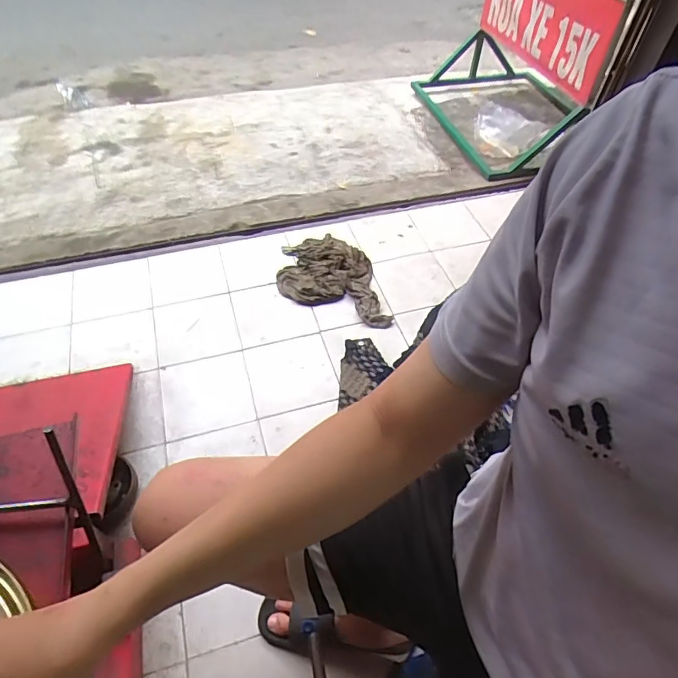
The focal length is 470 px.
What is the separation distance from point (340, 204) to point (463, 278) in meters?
0.47

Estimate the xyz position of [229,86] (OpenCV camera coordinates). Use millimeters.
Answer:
(-427, -990, 1856)

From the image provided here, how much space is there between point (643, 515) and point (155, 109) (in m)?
1.86

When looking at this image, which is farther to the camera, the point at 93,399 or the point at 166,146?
the point at 166,146

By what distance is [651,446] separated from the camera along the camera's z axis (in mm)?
209

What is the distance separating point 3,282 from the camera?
3.816ft

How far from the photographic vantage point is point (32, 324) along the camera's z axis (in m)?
1.09

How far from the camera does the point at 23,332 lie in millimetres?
1085

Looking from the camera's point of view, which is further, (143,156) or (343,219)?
(143,156)

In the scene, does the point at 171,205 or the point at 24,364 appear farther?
the point at 171,205

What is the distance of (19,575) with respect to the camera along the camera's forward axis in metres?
0.41

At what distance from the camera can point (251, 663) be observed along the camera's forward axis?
2.442ft

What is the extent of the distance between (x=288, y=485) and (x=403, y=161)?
1481mm

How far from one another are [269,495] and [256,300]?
2.858ft

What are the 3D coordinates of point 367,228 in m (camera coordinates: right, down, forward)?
(0.081, -0.313, 1.344)

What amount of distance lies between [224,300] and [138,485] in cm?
48.2

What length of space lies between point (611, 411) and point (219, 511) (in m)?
0.27

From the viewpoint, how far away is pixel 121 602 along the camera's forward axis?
1.042 feet

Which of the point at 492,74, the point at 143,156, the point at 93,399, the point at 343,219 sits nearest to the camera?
the point at 93,399

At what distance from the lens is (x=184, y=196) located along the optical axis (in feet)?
4.82

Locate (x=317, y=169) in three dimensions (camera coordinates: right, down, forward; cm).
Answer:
(-7.2, -56.5, 157.8)

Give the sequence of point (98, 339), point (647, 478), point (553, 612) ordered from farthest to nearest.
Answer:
point (98, 339) → point (553, 612) → point (647, 478)

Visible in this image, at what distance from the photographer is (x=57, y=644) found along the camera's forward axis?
0.30m
